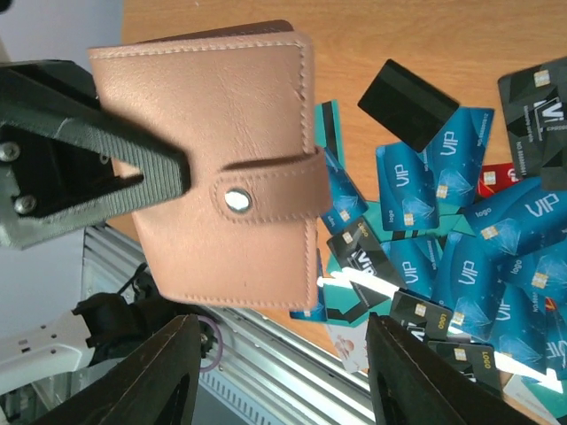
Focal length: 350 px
**Question:** If fog creeps into the image from the top edge, which of the blue card located at (408, 203) or the black card located at (412, 108) is swallowed first? Format: JSON
**Answer:** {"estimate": "the black card"}

**Question:** Does hugging the left side of the frame give less or more clearance from the blue card located at (408, 203) than hugging the right side? Format: JSON
**Answer:** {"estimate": "more"}

